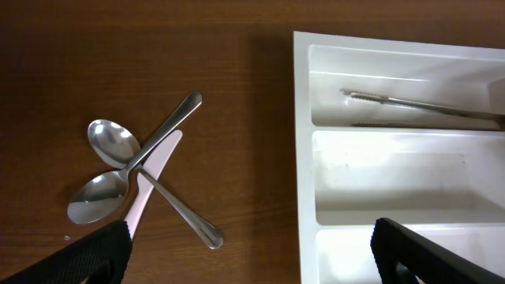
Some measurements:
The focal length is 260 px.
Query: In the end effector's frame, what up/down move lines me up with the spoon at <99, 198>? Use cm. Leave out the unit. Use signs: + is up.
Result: -9.7
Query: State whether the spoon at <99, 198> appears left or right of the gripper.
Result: left
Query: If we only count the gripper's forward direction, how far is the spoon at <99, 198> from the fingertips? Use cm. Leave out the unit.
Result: 14.1
